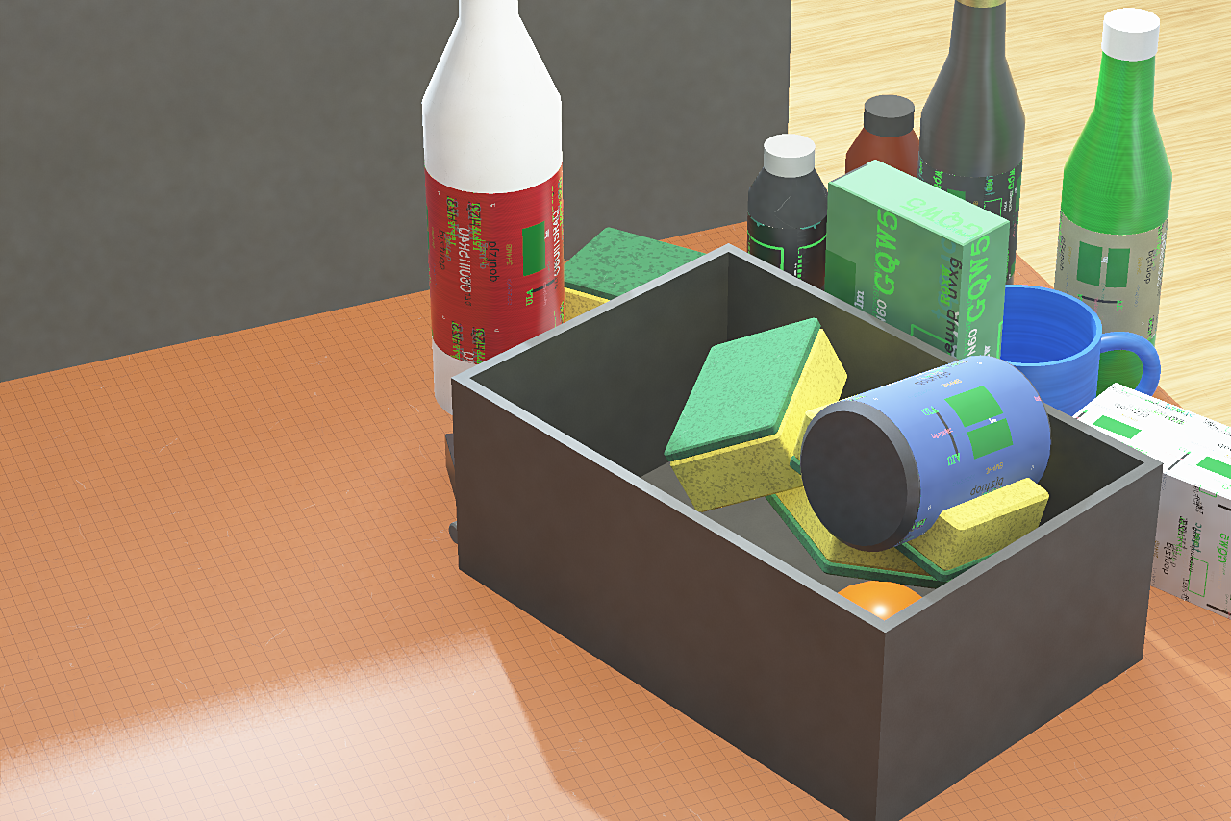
distant one of the sponge at (752, 414), the bottle at (790, 210) - The bottle
the can at (921, 450) distance to camera - 1.47 m
the spot at pixel (749, 338) depth estimate - 1.64 m
depth at the spot at pixel (1135, 483) - 1.52 m
